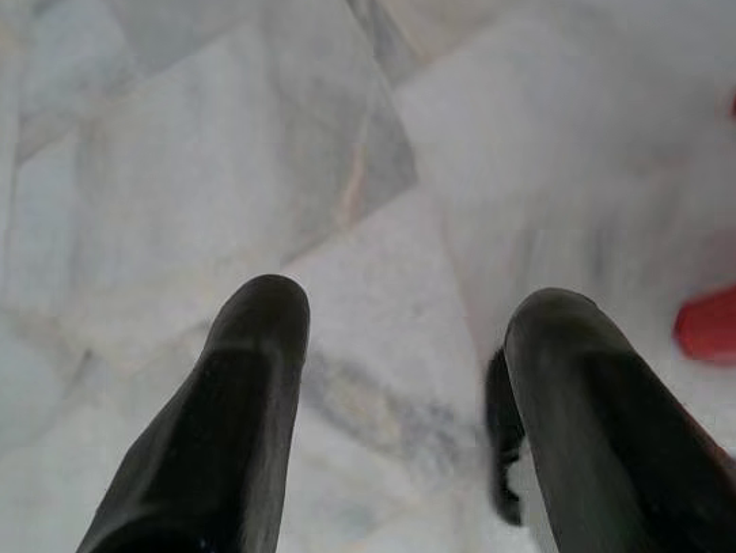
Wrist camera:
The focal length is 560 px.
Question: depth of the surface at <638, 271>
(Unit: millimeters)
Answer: 635 mm

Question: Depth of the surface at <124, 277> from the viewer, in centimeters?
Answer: 71.8 cm

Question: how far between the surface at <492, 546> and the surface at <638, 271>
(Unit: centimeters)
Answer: 35.7 cm

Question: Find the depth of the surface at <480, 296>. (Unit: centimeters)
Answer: 65.0 cm

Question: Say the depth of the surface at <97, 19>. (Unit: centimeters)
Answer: 82.4 cm

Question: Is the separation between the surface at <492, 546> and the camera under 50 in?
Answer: yep

